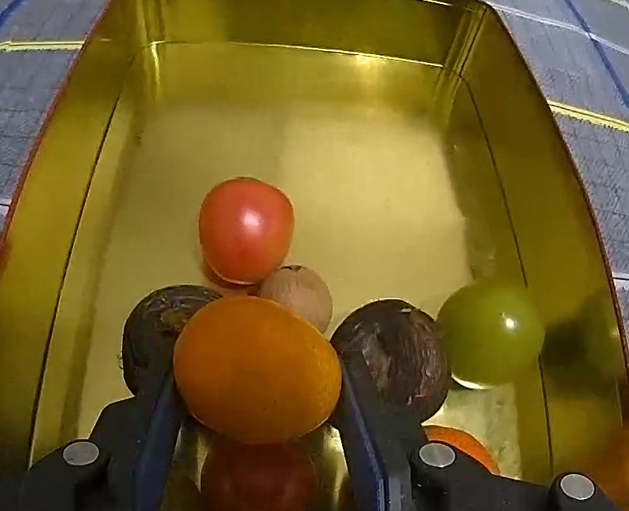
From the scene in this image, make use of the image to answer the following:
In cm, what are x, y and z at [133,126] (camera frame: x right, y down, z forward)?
(-7.7, -5.5, 19.2)

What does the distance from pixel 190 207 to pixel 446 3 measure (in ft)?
0.511

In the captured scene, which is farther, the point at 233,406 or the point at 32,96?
the point at 32,96

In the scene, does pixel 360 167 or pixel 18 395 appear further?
pixel 360 167

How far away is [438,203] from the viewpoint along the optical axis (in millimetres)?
196

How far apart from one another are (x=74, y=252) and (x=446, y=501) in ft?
0.483

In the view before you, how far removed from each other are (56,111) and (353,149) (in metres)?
0.121

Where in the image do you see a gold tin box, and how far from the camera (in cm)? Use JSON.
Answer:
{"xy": [67, 207], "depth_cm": 15.1}

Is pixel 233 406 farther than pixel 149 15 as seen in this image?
No

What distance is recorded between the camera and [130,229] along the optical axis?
168mm

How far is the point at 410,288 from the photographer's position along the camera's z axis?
17.5cm

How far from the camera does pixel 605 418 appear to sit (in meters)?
0.121

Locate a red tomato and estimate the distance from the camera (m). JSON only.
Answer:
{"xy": [246, 228], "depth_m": 0.146}

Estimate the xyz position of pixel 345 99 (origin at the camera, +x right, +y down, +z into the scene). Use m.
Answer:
(0.016, -0.073, 0.218)

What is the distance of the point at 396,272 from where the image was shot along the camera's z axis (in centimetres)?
17.7

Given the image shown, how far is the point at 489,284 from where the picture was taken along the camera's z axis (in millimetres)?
143

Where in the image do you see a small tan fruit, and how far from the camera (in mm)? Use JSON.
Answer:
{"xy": [301, 294], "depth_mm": 141}

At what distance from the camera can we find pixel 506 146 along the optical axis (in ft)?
0.650

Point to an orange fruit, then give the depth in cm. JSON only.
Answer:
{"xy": [255, 369], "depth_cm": 9.7}

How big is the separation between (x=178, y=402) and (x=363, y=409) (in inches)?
1.64

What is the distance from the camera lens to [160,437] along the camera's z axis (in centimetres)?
8.5
